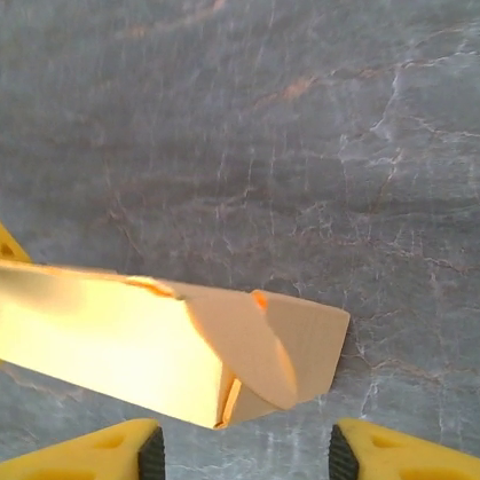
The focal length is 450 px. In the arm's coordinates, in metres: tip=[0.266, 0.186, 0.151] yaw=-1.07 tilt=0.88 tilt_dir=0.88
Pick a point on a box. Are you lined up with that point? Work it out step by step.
Box: pixel (103, 338)
Where the gripper would land if lowered straight down: (363, 434)
Gap right in the picture ≈ -0.065 m
Gap up in the picture ≈ 0.031 m
Picture right, in the arm's axes = (cos(yaw), sin(yaw)) = (cos(-1.07), sin(-1.07)) = (0.480, -0.877)
Picture up, in the arm's axes = (-sin(yaw), cos(yaw)) = (0.877, 0.480)
Move = gap right * picture right + gap up * picture up = -0.065 * (0.480, -0.877) + 0.031 * (0.877, 0.480) = (-0.004, 0.072) m
New position = tip + move = (0.266, 0.186) + (-0.004, 0.072) = (0.262, 0.258) m
Length of the move = sqrt((-0.004)^2 + 0.072^2) = 0.072 m
Lined up (within 0.02 m)? 0.072 >= 0.02, so no
